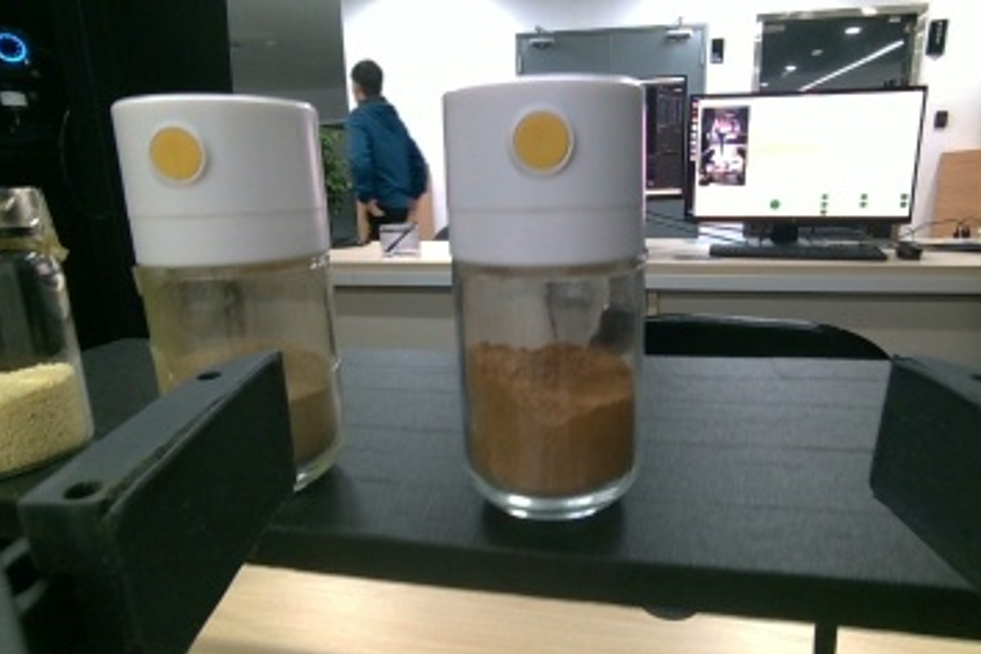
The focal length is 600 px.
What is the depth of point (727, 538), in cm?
17.6
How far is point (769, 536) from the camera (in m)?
0.176
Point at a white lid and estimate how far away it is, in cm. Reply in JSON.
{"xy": [217, 151], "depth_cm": 16.9}
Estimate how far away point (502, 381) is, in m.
0.173
